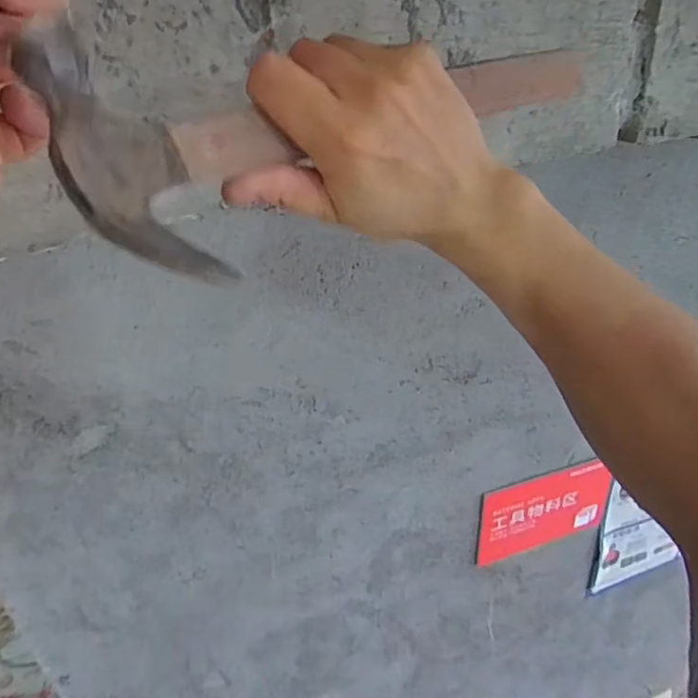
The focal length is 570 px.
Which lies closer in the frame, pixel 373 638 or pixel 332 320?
pixel 332 320

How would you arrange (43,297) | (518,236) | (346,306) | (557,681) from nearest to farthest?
(518,236)
(43,297)
(346,306)
(557,681)

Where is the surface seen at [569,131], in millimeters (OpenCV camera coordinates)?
(234, -231, 575)

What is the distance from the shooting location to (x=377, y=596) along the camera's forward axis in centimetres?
109.0

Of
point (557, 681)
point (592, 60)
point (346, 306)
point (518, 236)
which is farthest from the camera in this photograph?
point (557, 681)

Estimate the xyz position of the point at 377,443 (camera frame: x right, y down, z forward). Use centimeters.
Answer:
(4.6, 14.4, 89.7)

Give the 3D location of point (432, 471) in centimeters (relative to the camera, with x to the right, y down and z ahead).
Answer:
(14.1, 20.2, 96.1)

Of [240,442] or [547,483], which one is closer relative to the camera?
[240,442]

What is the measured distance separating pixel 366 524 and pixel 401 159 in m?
0.818

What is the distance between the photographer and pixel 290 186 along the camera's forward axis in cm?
24.3

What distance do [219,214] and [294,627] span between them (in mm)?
759

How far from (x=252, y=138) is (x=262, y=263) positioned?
0.464m

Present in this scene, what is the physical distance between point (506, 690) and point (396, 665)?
43.3cm

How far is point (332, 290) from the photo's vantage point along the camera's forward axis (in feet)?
2.424

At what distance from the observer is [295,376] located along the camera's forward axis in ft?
2.570

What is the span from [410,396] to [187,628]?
51.8 centimetres

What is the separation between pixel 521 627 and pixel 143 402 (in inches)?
40.12

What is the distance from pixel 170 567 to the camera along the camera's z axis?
2.906 ft

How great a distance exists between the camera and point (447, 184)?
0.260m

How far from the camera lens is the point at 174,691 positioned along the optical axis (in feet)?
3.362

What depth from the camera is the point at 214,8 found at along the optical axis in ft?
1.418

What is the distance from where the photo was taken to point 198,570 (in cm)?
90.6
